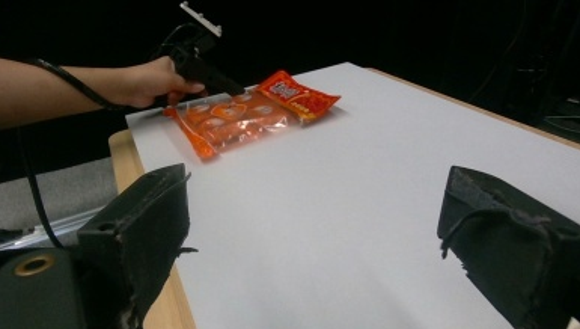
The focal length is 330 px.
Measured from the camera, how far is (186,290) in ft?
0.92

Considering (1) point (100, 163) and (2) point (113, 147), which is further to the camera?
(1) point (100, 163)

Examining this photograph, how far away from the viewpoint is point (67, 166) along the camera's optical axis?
1.33m

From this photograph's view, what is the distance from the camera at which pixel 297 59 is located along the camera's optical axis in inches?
57.40

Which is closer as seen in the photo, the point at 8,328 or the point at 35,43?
the point at 8,328

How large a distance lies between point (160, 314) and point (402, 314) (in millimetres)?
203

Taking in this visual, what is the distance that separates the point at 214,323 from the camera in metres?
0.25

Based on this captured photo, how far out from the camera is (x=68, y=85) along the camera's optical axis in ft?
1.46

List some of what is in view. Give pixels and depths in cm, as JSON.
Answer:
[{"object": "bare sheet", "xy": [354, 215], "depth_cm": 34.8}, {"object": "multipack", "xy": [231, 119], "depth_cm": 50.8}]

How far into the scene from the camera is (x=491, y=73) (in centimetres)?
145.0

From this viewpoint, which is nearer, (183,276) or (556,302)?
(556,302)

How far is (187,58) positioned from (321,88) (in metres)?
0.26

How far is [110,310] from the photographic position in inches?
2.58

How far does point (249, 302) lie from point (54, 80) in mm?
402

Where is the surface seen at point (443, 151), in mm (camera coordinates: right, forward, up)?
(204, 440, 17)

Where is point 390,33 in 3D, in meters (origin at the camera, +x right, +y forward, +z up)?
(0.483, 1.587, 0.625)

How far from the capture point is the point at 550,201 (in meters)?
0.35

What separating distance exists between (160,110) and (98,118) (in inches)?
33.48
